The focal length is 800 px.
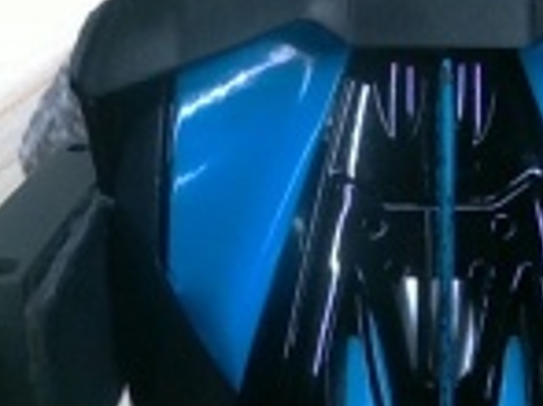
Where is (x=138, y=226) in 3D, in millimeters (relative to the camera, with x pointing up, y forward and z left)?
(-2, 82, 13)

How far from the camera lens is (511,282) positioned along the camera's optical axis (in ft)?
0.252

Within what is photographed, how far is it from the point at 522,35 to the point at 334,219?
0.025 m

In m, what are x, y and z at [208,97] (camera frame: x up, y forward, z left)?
(0.010, 0.078, 0.006)

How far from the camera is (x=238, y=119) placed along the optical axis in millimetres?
78

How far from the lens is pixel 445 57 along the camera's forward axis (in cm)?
7.4

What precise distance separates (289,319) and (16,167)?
0.154m

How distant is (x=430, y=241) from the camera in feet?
0.253

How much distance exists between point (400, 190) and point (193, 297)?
0.023 meters

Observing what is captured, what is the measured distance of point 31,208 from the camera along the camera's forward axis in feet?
0.269

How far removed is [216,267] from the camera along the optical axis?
0.264ft

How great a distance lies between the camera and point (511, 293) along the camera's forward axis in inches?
3.03

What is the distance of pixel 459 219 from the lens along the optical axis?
77 millimetres

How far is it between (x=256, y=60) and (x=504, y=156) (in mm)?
26

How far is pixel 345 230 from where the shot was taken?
0.257 ft

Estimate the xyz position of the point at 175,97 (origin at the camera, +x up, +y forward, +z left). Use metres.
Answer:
(0.010, 0.079, 0.009)

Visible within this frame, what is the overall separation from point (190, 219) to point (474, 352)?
0.100 ft
